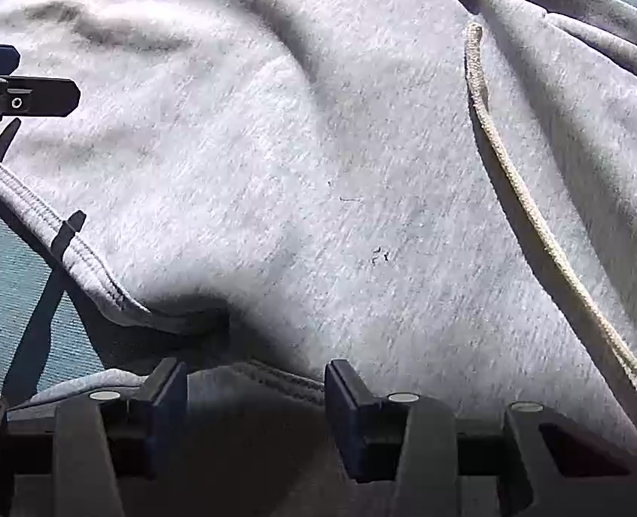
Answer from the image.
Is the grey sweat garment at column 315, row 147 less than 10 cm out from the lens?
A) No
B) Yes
A) No
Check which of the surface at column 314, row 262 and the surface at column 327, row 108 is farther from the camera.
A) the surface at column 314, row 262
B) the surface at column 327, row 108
B) the surface at column 327, row 108
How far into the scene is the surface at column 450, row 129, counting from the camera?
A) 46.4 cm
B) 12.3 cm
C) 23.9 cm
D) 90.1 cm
C) 23.9 cm
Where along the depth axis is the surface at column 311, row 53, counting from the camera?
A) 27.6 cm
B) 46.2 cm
A) 27.6 cm
